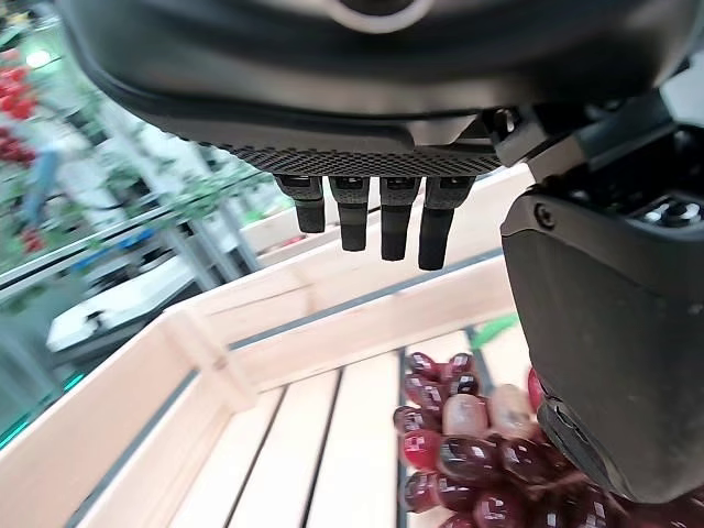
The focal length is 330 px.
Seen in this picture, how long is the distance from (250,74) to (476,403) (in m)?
0.195

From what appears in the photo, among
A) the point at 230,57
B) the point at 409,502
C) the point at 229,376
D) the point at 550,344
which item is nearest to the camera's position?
the point at 230,57

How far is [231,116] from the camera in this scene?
0.176ft

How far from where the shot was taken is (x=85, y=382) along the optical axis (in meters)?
0.249

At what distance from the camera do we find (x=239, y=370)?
1.160 feet

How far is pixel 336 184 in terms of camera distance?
0.131 m

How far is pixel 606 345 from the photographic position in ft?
0.203

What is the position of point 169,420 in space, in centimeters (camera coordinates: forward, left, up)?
(28.4, 17.0, -12.4)

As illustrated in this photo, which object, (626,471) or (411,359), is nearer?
(626,471)

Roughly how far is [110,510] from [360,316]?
23.0 cm

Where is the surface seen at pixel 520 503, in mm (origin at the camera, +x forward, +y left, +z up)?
(146, -65, -99)

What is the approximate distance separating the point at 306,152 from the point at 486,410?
179 millimetres

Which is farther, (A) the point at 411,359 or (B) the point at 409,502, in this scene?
(A) the point at 411,359

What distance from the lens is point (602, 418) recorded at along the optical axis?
0.242 feet

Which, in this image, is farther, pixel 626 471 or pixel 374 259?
pixel 374 259

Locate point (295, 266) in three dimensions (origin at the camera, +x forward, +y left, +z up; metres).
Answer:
(0.319, 0.072, 0.008)

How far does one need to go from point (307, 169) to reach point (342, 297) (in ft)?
0.815

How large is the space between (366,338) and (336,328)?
0.033 metres

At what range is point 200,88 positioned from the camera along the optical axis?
0.163ft

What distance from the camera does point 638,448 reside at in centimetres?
7.2

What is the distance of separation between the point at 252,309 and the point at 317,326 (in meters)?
0.068

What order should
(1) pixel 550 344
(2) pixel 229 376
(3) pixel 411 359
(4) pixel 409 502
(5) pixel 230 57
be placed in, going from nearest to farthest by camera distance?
(5) pixel 230 57
(1) pixel 550 344
(4) pixel 409 502
(3) pixel 411 359
(2) pixel 229 376

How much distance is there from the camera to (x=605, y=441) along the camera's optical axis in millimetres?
79
